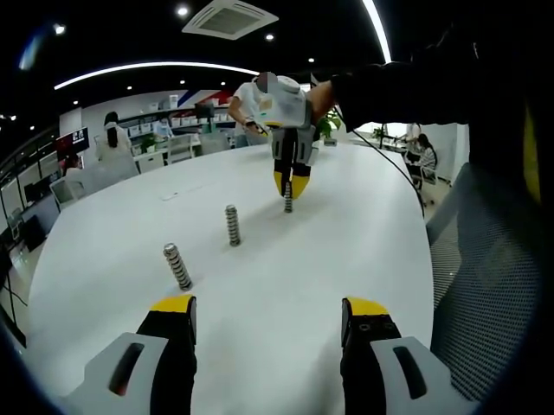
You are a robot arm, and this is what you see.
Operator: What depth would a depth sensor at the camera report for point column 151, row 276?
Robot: 19.1 centimetres
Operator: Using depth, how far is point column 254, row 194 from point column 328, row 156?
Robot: 66.9 centimetres
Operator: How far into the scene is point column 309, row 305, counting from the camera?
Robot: 16.2 centimetres
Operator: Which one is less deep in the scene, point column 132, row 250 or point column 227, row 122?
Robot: point column 132, row 250
